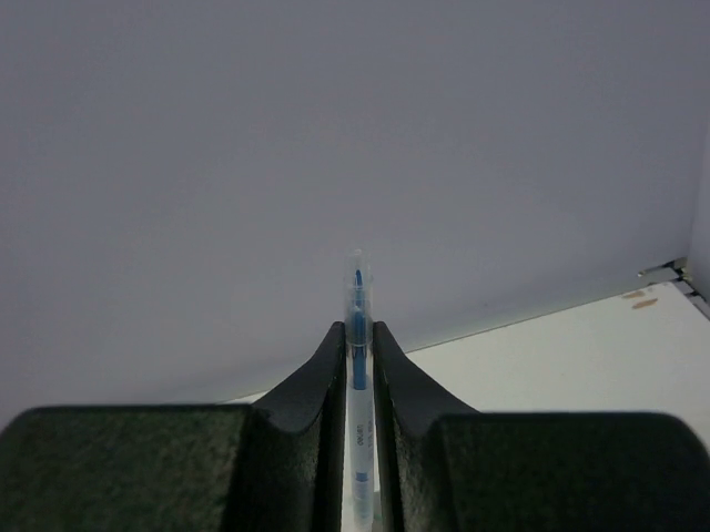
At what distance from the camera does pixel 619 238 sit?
0.563 m

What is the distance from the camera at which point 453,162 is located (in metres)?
0.484

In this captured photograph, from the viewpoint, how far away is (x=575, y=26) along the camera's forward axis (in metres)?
0.409

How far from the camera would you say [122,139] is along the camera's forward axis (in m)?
0.445

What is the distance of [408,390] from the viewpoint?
0.089 metres

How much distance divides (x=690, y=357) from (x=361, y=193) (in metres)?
0.407

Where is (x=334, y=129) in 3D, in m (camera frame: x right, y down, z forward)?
(-0.031, -0.149, 0.453)

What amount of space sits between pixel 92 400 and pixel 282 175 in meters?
0.512

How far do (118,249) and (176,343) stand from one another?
0.544 feet

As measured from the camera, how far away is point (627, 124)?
18.56 inches

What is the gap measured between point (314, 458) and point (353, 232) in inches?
18.63

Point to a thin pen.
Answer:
[357,294]

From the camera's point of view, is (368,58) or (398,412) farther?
(368,58)

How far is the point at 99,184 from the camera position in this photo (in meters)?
0.473

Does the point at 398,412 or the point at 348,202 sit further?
the point at 348,202

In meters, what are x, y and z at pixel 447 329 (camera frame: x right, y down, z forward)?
(0.120, 0.082, 0.626)

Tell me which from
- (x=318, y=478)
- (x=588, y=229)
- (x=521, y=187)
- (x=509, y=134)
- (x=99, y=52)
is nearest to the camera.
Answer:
(x=318, y=478)

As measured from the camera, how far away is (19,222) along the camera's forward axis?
19.45 inches
